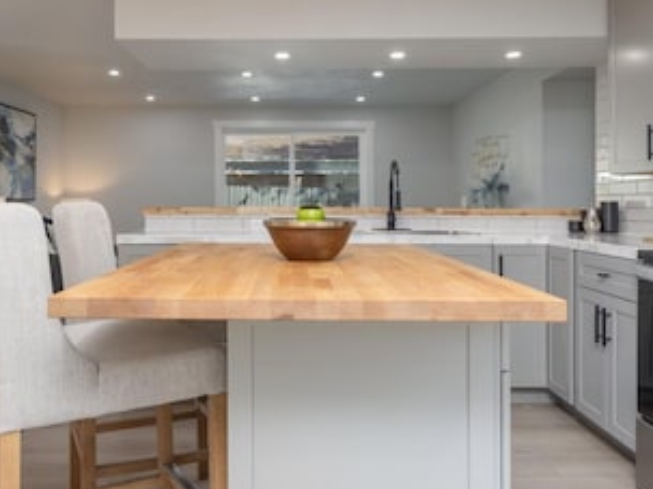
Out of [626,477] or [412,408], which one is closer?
[412,408]

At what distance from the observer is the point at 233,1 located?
339 centimetres

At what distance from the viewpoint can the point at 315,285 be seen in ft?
4.54

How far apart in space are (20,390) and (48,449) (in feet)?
5.48

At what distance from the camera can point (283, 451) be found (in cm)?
151

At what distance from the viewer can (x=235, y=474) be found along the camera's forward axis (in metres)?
1.51

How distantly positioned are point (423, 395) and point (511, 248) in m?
2.26

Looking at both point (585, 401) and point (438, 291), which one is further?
point (585, 401)

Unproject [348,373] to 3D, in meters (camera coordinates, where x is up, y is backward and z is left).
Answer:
(-0.28, -1.51, -0.04)

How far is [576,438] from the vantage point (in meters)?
3.17

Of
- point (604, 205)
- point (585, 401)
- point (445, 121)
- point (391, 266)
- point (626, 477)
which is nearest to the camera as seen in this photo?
point (391, 266)

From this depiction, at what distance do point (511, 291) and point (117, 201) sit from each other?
24.0ft

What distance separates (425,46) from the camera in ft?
11.9

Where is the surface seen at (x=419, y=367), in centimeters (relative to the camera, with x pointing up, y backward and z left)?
(-26, -151, -20)

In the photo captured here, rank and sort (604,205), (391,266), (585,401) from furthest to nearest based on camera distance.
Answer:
(604,205) > (585,401) > (391,266)

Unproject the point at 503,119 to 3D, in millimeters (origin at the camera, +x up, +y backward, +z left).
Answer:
(1131, -6179, -1573)

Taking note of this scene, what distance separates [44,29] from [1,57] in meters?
1.08

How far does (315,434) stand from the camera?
1.52m

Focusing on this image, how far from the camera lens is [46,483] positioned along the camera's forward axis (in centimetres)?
257

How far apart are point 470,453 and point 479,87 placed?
572cm

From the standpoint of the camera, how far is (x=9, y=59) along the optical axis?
5.17 metres

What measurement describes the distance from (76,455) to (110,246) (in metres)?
0.64

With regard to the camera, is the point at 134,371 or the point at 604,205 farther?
the point at 604,205
